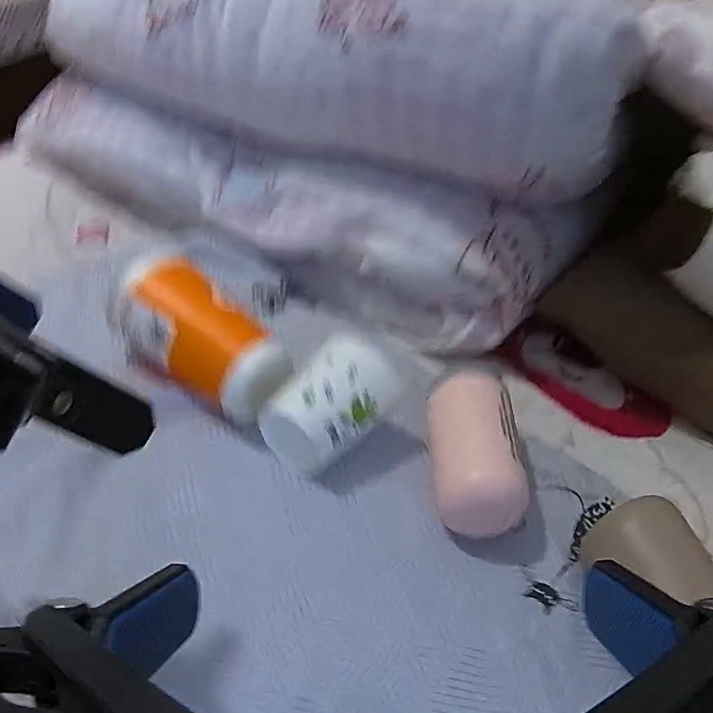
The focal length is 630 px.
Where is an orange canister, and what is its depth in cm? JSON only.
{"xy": [174, 316], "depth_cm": 41.3}
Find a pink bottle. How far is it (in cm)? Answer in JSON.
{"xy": [483, 491], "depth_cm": 37.9}
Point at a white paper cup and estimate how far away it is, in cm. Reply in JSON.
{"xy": [347, 388], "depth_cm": 40.7}
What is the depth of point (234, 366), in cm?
40.5
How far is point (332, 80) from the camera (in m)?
0.436
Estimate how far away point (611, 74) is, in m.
0.377
